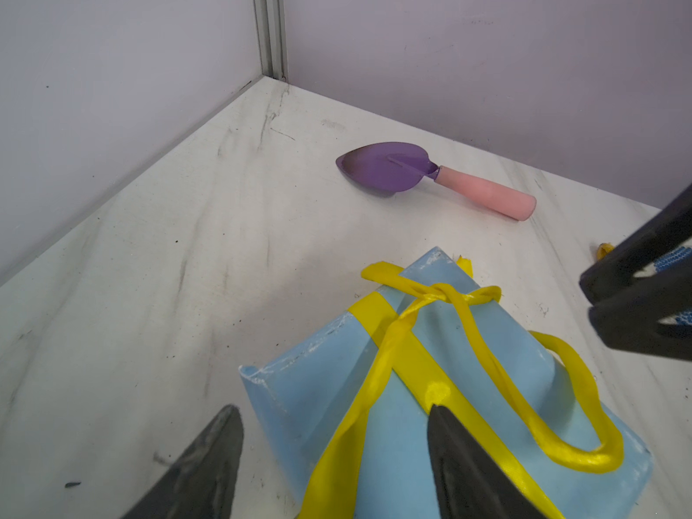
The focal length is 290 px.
Operator: Between the spot at pixel (x=74, y=179) and the spot at pixel (x=514, y=357), which is nearer the lens? Format: JSON
Robot: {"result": "spot at pixel (x=514, y=357)"}
Operator: Between the spot at pixel (x=419, y=235) and the spot at pixel (x=153, y=502), which is nearer the lens? Format: JSON
Robot: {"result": "spot at pixel (x=153, y=502)"}
Operator: Between the spot at pixel (x=39, y=107) and the spot at pixel (x=152, y=71), which is nearer the lens? Format: JSON
Robot: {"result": "spot at pixel (x=39, y=107)"}
Operator: What distance is the spot at pixel (x=95, y=67) from the camera at (inches)? Format: JSON
Robot: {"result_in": 10.2}
Operator: Work out how far the spot at pixel (x=74, y=179) is from the spot at pixel (x=514, y=357). (Unit: inches) Format: JSON
Robot: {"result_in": 15.2}
